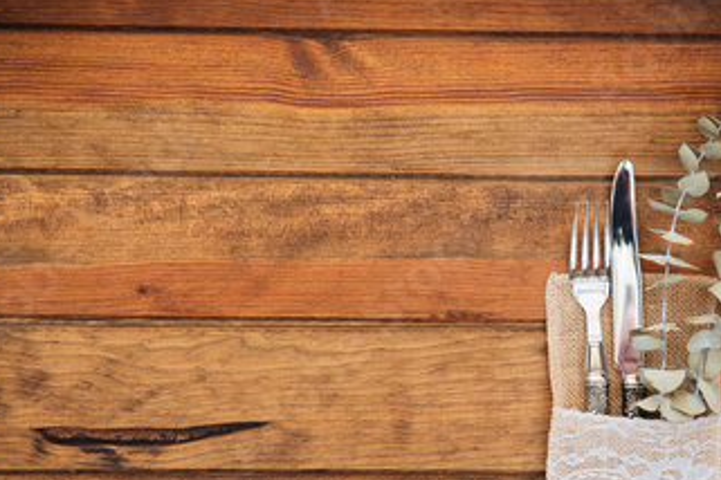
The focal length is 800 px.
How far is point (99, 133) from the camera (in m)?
0.518
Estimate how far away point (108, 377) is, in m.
0.512
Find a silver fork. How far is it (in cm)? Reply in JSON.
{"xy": [591, 294], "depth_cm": 50.2}
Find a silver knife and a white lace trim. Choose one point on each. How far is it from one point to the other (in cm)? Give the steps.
Silver knife: pixel (625, 285), depth ≈ 49.7 cm
White lace trim: pixel (636, 469), depth ≈ 49.4 cm
Offset across the image ≈ 11.4 cm
Depth offset = 49.7 - 49.4 = 0.3 cm
Distance = sqrt(offset across the image^2 + depth offset^2) = sqrt(11.4^2 + 0.3^2) = 11.4 cm
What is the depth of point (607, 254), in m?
0.508
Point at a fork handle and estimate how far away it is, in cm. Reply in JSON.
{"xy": [596, 380], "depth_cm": 49.1}
